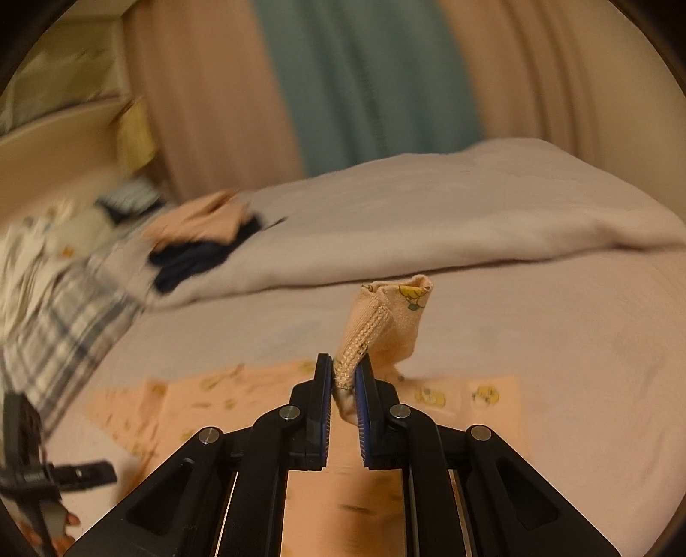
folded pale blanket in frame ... Yes
